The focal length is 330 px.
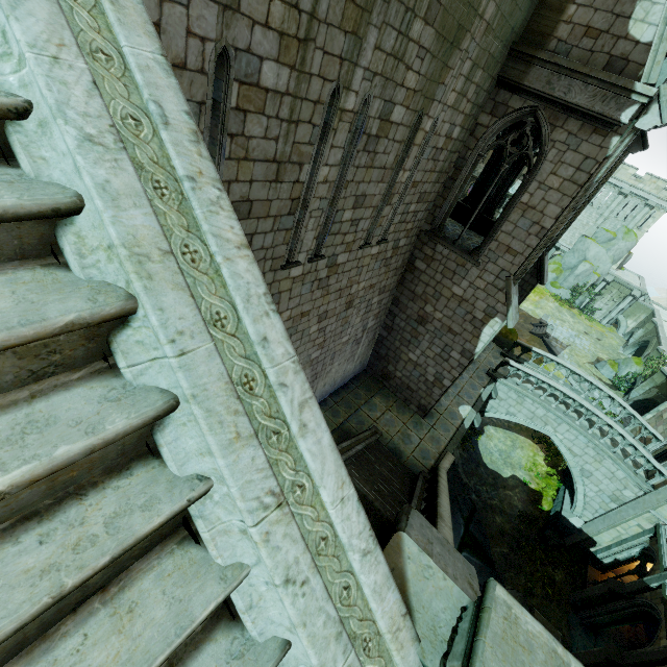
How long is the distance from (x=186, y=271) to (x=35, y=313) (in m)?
0.49

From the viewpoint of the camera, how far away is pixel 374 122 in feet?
22.6

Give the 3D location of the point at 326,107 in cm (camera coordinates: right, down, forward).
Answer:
(-12, -386, 570)

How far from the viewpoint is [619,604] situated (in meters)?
15.7

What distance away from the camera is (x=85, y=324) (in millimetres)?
1142

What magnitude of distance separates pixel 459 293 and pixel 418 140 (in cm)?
587

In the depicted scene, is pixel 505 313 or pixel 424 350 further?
pixel 424 350

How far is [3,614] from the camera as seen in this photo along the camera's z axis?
911 millimetres

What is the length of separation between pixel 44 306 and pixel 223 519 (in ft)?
3.31

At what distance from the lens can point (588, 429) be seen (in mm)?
17766

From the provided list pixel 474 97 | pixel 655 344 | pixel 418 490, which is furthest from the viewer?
pixel 655 344

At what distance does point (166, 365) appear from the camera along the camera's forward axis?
1.27 meters

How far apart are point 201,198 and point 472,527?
23.4 m

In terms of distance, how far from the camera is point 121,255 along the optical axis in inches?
46.3

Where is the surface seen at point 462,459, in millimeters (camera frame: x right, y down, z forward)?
(8617, 8408, 22328)

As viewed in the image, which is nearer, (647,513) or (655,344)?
(647,513)

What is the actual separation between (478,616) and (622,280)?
56475 millimetres

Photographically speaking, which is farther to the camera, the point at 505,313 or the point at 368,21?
the point at 505,313

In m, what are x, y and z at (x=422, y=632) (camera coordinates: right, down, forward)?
(0.48, 1.60, 1.78)

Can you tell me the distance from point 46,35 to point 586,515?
2633 cm

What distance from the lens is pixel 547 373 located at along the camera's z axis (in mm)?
20969

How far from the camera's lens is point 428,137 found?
8930 mm

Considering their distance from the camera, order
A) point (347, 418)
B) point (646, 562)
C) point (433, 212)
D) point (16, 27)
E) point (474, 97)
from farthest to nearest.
point (646, 562)
point (347, 418)
point (433, 212)
point (474, 97)
point (16, 27)
